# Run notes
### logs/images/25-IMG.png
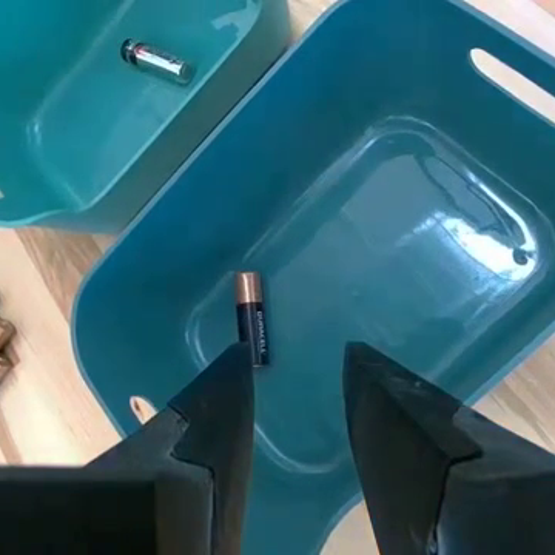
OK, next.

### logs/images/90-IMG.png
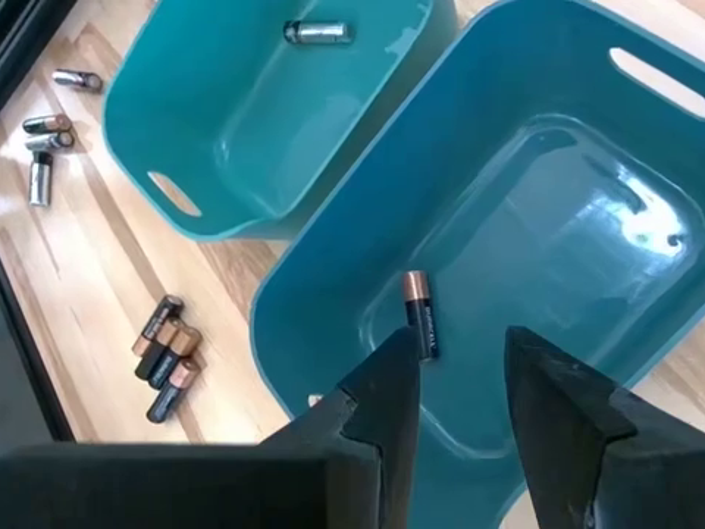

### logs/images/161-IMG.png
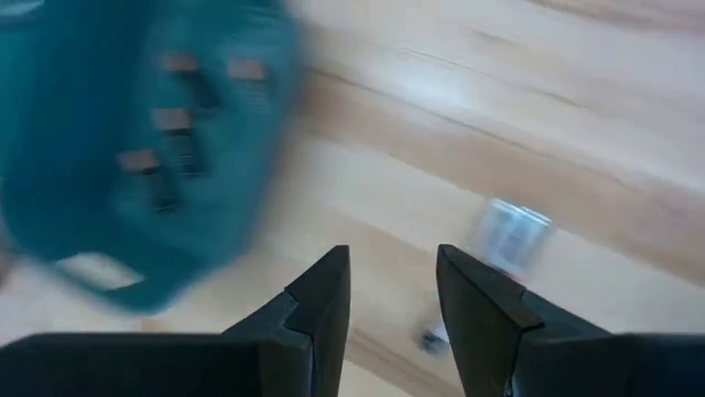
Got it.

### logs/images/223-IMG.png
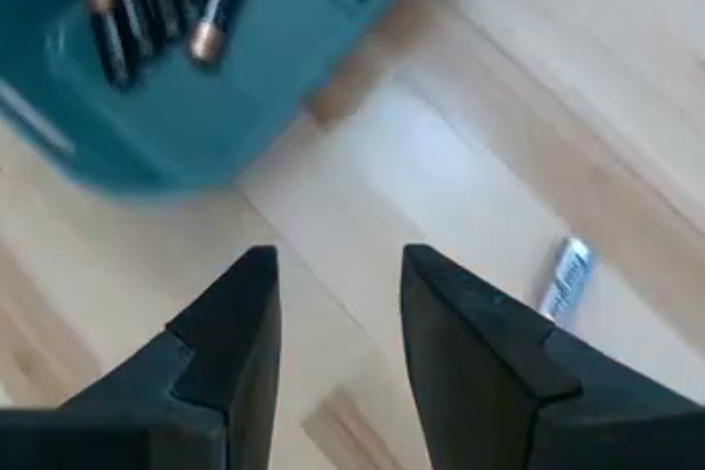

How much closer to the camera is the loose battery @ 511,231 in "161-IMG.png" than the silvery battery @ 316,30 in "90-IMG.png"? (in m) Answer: 0.111 m
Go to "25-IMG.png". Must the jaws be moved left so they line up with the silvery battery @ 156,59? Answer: yep
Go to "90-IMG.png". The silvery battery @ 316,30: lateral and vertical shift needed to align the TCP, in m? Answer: 0.075 m left / 0.094 m up
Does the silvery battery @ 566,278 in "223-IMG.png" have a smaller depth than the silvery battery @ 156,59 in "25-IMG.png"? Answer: yep
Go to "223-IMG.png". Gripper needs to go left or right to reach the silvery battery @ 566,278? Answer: right
